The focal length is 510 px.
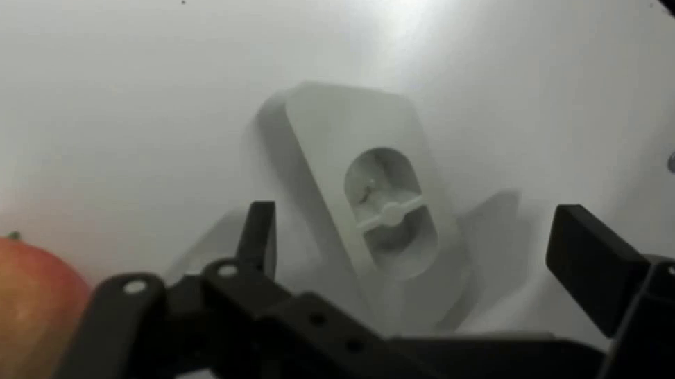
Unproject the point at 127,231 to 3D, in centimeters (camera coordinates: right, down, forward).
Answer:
(-6.5, 1.3, 15.6)

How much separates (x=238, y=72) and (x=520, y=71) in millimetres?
89

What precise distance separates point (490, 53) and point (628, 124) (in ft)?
0.186

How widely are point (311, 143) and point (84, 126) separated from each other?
2.61 inches

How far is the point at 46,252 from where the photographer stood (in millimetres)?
140

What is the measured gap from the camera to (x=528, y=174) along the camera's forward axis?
0.174 m

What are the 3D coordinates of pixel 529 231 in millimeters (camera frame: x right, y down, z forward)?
(67, 15, 181)

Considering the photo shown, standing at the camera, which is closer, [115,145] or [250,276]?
[250,276]

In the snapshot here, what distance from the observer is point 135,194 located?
15.3 centimetres

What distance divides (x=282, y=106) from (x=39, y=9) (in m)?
0.071

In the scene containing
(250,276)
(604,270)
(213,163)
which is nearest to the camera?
(250,276)

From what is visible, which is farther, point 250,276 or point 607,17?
point 607,17

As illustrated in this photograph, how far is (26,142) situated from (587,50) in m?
0.174

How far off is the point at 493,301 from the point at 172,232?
0.376 ft

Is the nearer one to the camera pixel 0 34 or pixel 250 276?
pixel 250 276

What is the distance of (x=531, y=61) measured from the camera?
164 mm

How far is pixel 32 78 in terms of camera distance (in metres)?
0.140

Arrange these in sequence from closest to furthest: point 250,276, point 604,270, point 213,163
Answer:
point 250,276 → point 604,270 → point 213,163

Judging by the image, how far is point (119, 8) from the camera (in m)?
0.139

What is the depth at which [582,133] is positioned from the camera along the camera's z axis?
6.84 inches

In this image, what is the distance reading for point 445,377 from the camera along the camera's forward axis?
0.080m

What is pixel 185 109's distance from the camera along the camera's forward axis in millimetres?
149

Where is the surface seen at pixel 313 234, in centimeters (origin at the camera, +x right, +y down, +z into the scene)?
(-0.8, 1.5, 16.7)
